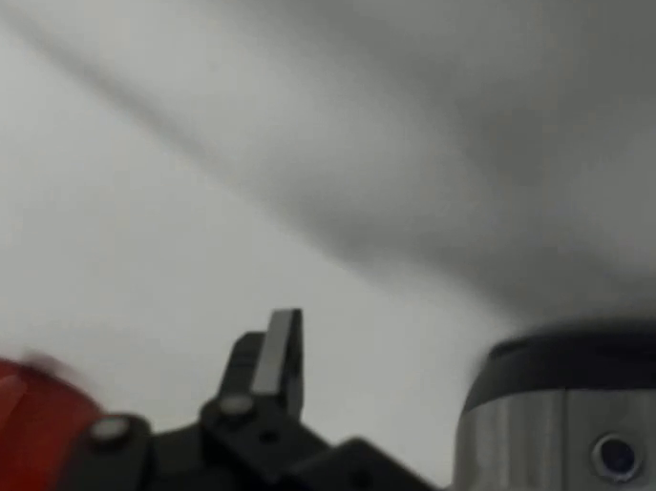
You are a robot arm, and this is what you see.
Query: Compute the depth of point (545,190) in camera coordinates. Measure in centimeters.
Result: 16.2 centimeters
Query: Is point (315,424) nearer the camera than point (43,271), or is it the reverse?
Result: point (43,271)
Query: Between point (243,38) and point (260,310), how much farther out is the latter? Measure in centimeters.
Result: 9.0 centimeters
Query: what's the real distance point (315,424) to point (243,38)
Measure in centimeters.
Result: 20.3 centimeters
Query: Measure point (169,130) to point (43,271), straight line. Measure in centimeters.
Result: 10.2 centimeters
